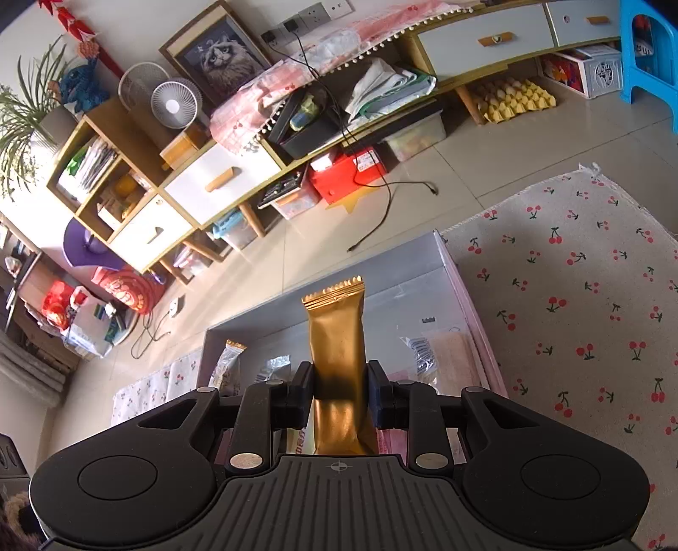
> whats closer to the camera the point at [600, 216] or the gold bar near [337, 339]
The gold bar near [337, 339].
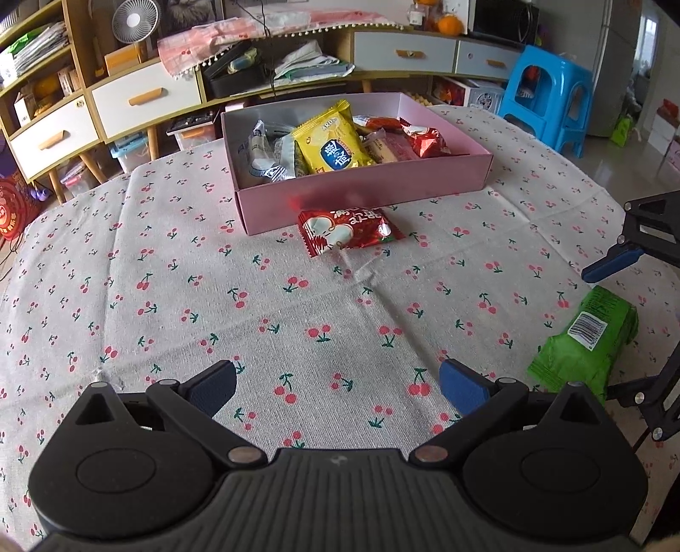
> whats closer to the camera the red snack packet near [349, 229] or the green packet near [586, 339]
The green packet.
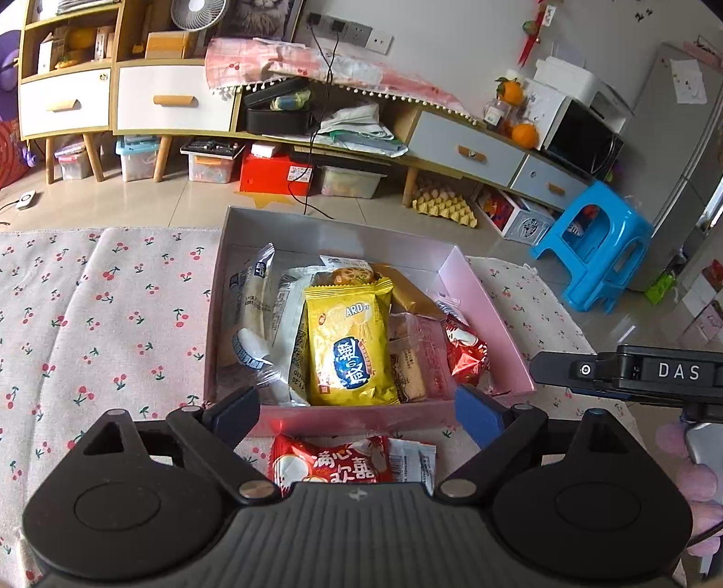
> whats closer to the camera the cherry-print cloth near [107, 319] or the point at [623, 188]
The cherry-print cloth near [107, 319].
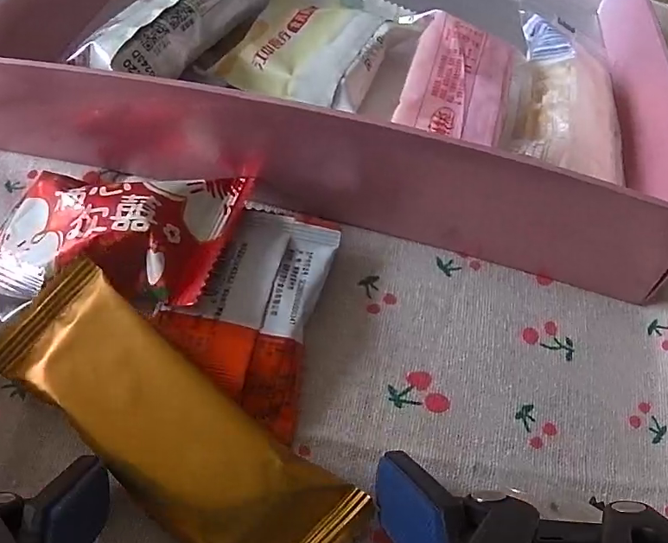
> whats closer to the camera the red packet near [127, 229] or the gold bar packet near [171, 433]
The gold bar packet.
